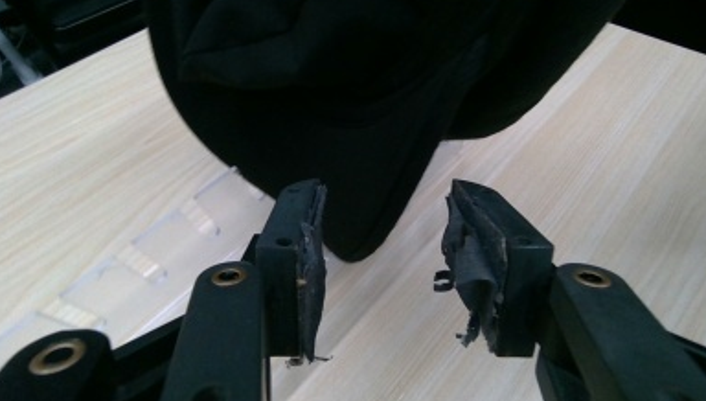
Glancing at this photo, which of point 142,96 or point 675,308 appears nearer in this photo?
point 675,308

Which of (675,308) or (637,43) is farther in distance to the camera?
(637,43)

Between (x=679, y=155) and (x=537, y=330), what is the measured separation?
0.33 meters

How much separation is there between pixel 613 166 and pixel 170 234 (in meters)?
0.32

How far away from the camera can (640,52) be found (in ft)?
1.29

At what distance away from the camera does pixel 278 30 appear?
0.14 metres

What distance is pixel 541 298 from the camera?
77 mm

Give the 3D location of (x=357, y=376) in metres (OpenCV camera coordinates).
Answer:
(0.003, 0.101, 0.231)

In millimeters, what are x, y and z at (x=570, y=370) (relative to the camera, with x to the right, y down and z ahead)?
(38, 30, 69)

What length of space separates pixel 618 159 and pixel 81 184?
17.07 inches

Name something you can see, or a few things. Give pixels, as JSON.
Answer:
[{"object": "clear plastic strip", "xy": [148, 256]}]

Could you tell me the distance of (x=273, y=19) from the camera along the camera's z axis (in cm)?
14.0

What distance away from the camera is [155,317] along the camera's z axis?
254 mm

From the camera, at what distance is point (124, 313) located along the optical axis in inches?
8.98

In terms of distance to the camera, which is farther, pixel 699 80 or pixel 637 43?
pixel 637 43

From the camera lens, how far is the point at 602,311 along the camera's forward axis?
0.06 meters

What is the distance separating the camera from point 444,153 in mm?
325

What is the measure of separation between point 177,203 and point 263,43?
0.20 meters
